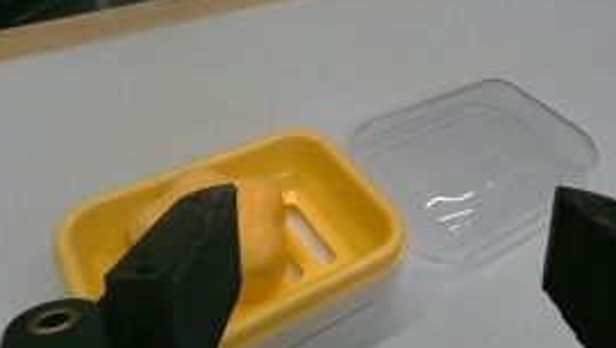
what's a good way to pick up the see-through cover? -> grip it gently by the rim
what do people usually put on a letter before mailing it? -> a postage stamp
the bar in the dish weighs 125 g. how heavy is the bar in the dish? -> it weighs 125 g.
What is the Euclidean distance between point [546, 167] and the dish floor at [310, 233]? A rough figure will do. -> 15 cm
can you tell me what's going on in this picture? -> a dark two-fingered gripper is over a yellow soap dish with a rounded yellow bar in it, and a clear plastic lid lies next to it on a pale table.
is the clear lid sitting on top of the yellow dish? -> no, it's lying beside the dish
